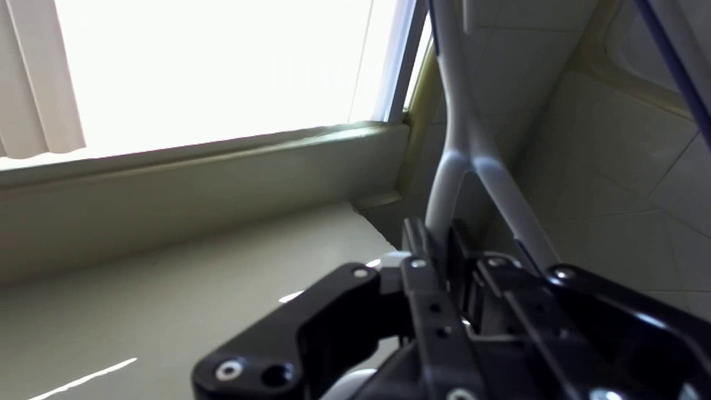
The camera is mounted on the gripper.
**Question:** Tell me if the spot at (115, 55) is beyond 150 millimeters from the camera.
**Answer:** Yes.

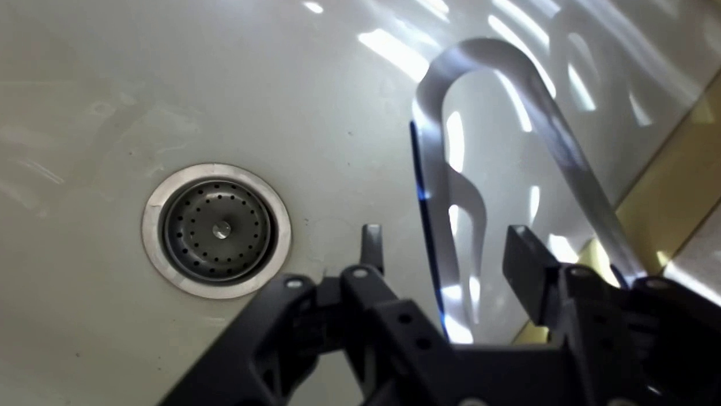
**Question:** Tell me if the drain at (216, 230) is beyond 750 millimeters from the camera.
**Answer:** No.

